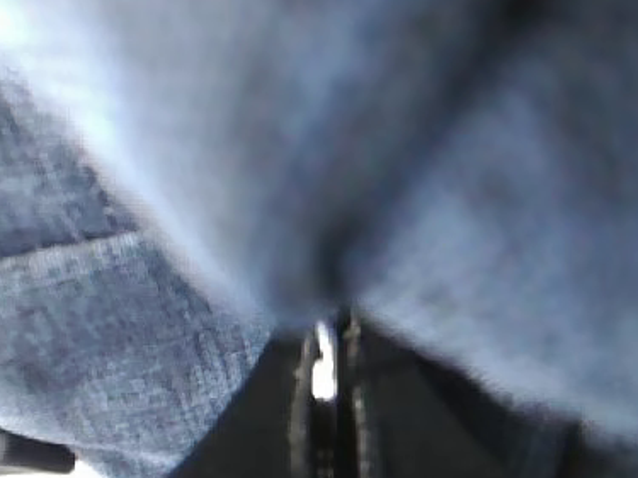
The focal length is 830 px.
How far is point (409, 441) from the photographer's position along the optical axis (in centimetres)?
8.3

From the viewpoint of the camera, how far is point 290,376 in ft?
0.312

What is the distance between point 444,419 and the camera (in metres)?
0.088

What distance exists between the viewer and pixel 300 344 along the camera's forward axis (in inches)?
4.03

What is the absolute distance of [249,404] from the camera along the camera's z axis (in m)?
0.091

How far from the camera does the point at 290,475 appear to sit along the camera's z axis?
0.256 ft

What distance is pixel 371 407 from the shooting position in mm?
90

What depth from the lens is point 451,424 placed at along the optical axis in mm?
87
